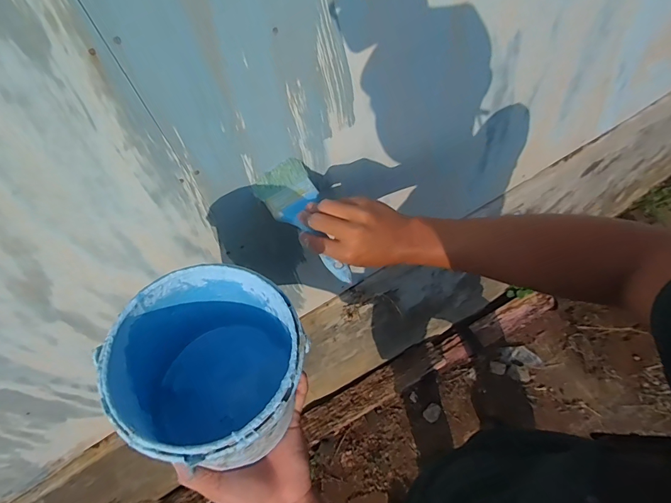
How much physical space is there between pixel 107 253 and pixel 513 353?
4.759ft

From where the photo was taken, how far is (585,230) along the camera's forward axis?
37.9 centimetres

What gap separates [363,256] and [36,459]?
76.1 cm

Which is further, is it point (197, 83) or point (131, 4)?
point (197, 83)

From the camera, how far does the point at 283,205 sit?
0.51 m

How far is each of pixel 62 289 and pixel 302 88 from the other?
0.39 metres

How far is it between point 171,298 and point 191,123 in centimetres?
19.4

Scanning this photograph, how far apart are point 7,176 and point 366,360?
3.686 ft

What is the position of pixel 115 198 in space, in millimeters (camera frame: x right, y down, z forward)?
(-252, -60, 411)

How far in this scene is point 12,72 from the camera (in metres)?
0.29

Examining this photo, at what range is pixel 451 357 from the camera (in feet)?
4.84

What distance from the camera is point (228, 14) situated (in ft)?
1.16

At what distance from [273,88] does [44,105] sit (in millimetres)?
227

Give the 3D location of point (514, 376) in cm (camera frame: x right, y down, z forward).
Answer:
(64.5, 45.7, 142.8)

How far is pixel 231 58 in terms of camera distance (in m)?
0.38

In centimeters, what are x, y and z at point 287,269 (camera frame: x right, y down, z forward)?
(-8.9, 3.3, 68.2)

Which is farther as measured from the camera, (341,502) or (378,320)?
(341,502)

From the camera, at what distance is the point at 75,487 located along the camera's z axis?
2.616 feet

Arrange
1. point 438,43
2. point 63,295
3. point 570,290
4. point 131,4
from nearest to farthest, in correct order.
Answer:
point 131,4, point 570,290, point 63,295, point 438,43

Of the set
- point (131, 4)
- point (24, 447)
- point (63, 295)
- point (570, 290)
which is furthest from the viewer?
point (24, 447)

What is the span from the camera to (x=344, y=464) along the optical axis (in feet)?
4.44

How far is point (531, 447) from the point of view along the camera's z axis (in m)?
0.38

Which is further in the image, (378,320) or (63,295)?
(378,320)
